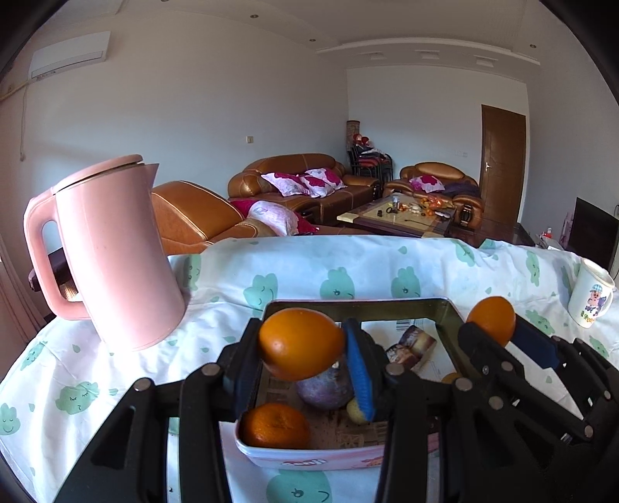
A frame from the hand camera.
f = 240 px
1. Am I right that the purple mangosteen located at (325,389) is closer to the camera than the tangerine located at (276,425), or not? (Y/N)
N
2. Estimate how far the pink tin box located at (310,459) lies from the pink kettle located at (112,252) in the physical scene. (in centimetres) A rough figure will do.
25 centimetres
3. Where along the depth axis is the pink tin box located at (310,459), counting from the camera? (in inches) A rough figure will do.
4 inches
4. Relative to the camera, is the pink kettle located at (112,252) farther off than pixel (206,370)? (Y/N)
Y
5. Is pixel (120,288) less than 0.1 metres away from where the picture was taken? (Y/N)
N
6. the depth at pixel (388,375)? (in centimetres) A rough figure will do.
7 centimetres
